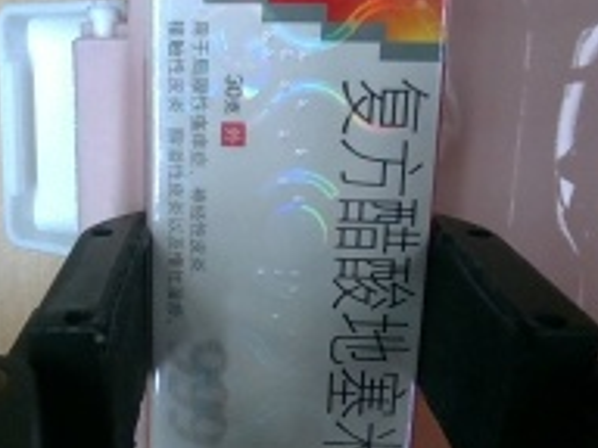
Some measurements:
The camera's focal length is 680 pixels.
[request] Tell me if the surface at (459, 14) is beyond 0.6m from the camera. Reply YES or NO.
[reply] NO
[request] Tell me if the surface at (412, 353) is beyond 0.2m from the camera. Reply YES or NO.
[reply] NO
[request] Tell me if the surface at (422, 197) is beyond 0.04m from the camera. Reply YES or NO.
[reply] YES
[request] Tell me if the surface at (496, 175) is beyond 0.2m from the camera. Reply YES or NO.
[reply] YES
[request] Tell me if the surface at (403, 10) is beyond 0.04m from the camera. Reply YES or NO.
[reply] YES
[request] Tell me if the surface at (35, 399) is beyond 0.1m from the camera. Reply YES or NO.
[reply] NO
